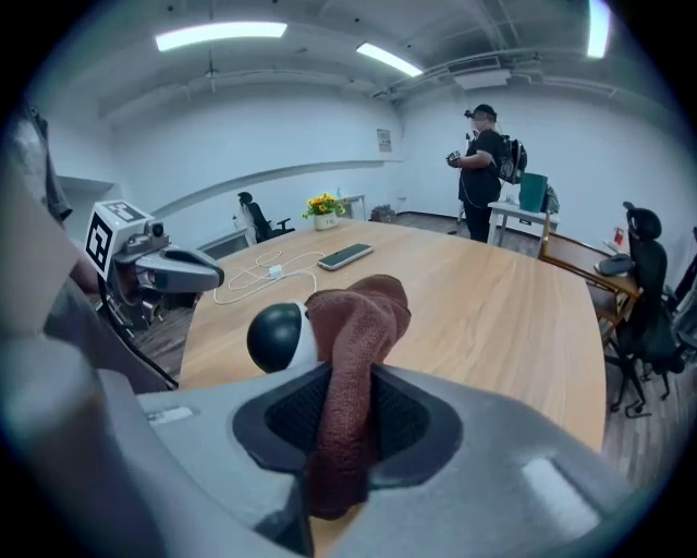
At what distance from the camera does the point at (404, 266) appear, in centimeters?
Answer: 37.6
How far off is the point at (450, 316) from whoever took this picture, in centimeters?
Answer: 22.6
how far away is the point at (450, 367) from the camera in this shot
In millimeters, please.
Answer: 161
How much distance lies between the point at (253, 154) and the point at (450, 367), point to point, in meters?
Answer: 3.185
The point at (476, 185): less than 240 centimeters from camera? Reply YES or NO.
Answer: YES.
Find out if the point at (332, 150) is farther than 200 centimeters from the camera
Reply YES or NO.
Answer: YES.
